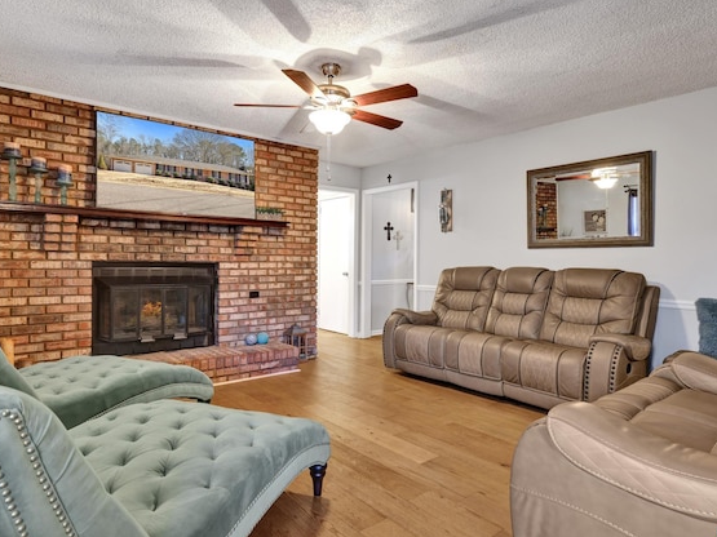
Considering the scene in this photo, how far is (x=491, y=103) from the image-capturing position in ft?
12.2

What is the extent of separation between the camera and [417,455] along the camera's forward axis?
2491 millimetres

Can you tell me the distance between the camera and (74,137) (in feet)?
11.9

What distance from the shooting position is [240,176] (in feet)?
14.8

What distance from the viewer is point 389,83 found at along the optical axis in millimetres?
3280

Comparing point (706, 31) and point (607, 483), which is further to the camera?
point (706, 31)

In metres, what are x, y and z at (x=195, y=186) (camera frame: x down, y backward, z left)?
(-0.78, -4.21, 1.54)

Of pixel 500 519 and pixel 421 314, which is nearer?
pixel 500 519

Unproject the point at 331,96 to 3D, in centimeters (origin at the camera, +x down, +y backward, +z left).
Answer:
(-109, -282, 17)

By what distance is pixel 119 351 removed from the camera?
12.7ft

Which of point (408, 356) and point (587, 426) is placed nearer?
point (587, 426)

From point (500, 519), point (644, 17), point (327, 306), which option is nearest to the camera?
point (500, 519)

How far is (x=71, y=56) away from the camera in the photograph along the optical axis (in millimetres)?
2854

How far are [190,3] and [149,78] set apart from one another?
1.16 m

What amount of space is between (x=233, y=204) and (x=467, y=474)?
10.8ft

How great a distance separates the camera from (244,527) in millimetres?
1415

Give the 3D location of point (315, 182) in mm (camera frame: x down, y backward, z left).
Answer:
(-990, -5141, 494)

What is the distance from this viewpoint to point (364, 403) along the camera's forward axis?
340cm

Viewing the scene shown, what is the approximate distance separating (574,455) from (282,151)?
426cm

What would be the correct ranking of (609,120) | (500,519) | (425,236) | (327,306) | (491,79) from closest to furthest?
(500,519) → (491,79) → (609,120) → (425,236) → (327,306)

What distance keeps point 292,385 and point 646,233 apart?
3.22 metres

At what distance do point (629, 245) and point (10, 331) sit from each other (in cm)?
497

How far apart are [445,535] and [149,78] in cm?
337
